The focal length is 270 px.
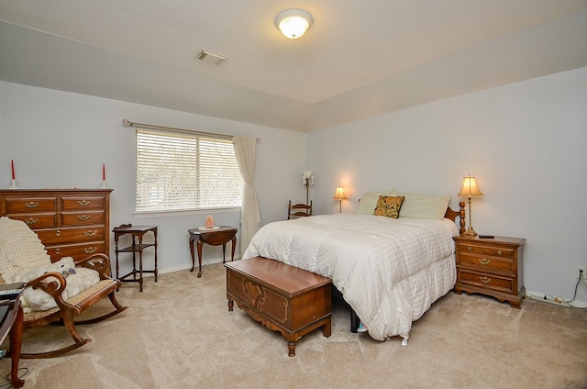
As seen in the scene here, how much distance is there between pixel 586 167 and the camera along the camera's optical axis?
2.55 meters

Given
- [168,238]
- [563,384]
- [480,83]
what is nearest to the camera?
[563,384]

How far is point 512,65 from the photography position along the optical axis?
108 inches

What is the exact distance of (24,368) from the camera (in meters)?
1.74

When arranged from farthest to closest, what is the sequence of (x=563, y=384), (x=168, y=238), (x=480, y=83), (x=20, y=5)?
(x=168, y=238) → (x=480, y=83) → (x=20, y=5) → (x=563, y=384)

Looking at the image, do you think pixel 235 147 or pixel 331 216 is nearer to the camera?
pixel 331 216

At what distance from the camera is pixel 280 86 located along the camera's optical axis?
147 inches

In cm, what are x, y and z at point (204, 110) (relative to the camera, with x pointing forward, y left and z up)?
(402, 135, 127)

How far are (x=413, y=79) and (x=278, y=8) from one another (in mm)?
2013

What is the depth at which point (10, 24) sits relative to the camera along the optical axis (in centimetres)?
232

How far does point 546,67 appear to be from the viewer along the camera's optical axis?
2.67 meters

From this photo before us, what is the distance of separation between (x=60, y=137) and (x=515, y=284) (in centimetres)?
516

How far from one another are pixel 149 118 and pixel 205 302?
2.58 metres

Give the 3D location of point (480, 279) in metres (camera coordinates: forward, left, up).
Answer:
(2.81, -1.98, -0.90)

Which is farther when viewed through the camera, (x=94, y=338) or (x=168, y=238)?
(x=168, y=238)

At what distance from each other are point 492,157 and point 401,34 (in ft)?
5.93

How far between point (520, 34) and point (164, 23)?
3.21 metres

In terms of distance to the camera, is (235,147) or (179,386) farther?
(235,147)

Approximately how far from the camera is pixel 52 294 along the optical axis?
1.87 meters

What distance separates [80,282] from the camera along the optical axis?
217 cm

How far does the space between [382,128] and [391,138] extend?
22 centimetres

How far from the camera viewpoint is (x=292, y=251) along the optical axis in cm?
248

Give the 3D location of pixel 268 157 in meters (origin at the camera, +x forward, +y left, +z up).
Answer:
(4.89, 0.47, 0.69)
